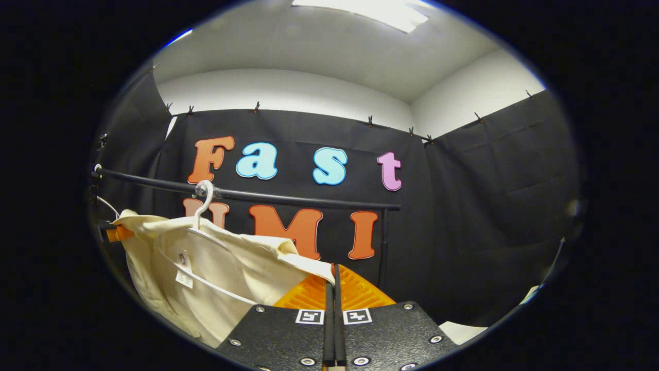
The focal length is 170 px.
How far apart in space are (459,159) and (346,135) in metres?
0.882

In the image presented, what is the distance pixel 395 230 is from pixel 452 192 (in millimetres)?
538

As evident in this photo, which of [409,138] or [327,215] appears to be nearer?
[327,215]

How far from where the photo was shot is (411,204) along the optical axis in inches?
39.82

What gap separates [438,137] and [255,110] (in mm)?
1501

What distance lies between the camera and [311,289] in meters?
0.096

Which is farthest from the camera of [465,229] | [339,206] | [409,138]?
[409,138]

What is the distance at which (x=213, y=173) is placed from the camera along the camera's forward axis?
773 mm

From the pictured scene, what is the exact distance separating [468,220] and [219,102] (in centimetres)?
213.6

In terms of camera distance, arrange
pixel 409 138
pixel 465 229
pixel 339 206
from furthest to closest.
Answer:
pixel 409 138
pixel 465 229
pixel 339 206

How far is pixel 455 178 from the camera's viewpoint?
3.098 feet

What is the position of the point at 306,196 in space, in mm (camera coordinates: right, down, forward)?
(-128, 44, 877)

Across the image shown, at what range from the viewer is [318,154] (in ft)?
3.134

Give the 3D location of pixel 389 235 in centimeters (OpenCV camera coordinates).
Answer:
(36.2, 32.2, 92.6)

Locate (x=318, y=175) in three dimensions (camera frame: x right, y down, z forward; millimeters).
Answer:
(-67, -85, 918)

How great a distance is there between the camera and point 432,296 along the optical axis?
800 mm

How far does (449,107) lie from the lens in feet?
4.336

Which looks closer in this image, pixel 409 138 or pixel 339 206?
pixel 339 206

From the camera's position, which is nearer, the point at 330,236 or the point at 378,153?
the point at 330,236

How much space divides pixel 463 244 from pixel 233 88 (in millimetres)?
2307

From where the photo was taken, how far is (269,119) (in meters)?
0.966

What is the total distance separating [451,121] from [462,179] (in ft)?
3.220

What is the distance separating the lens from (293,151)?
37.06 inches
